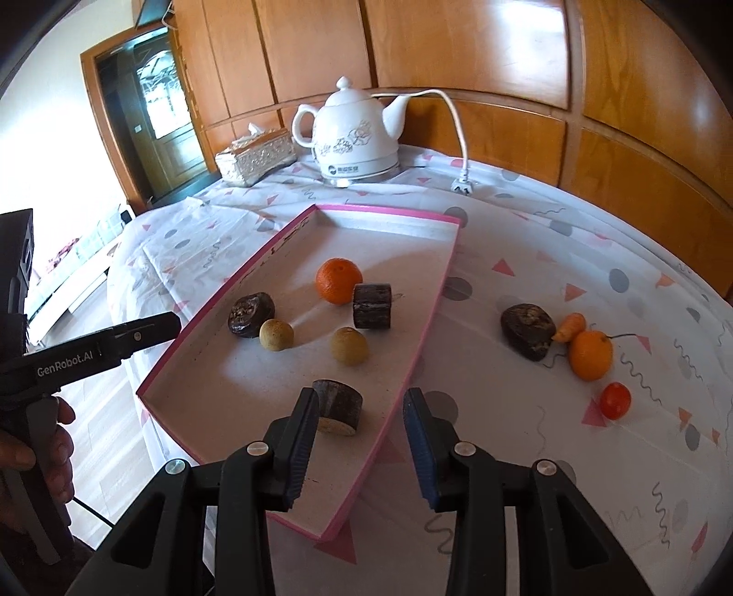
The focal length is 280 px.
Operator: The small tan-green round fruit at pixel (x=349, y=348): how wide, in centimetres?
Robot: My estimate is 2.6 cm.
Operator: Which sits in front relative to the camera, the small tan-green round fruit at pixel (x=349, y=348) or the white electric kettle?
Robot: The small tan-green round fruit is nearer.
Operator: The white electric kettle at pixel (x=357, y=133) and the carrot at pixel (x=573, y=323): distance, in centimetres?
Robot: They're about 39.7 cm apart.
